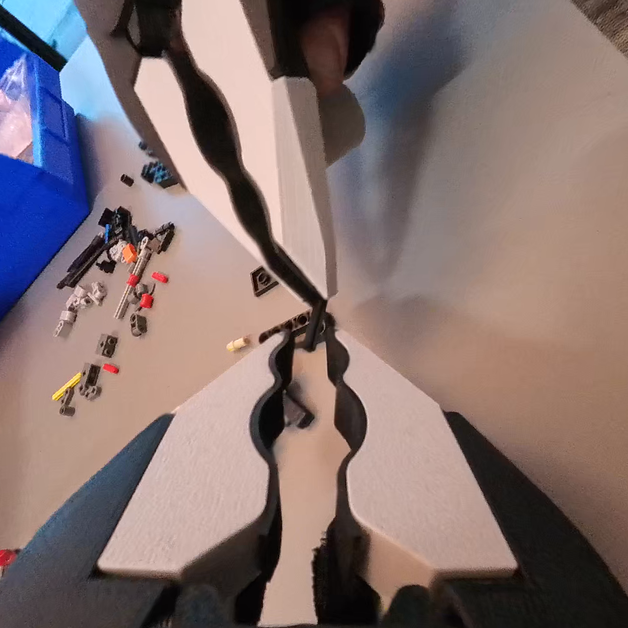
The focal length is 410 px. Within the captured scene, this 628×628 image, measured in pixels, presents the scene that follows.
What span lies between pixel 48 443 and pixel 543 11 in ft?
1.308

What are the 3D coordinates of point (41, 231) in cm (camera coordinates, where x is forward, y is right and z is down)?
(38.9, -24.7, -6.7)

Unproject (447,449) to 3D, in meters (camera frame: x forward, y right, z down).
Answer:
(0.081, 0.028, 0.029)

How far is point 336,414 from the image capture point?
4.29 inches

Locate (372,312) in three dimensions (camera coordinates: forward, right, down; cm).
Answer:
(18.9, 2.7, 0.3)

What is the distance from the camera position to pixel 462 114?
203mm

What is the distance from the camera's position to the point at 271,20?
118mm

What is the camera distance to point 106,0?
15.3cm

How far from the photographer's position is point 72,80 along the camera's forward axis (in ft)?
1.798

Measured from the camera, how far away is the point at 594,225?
15.2cm

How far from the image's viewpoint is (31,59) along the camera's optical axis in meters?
0.459

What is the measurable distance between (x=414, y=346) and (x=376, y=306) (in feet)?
0.092

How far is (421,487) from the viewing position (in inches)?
2.82

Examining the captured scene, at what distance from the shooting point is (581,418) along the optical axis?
0.130m
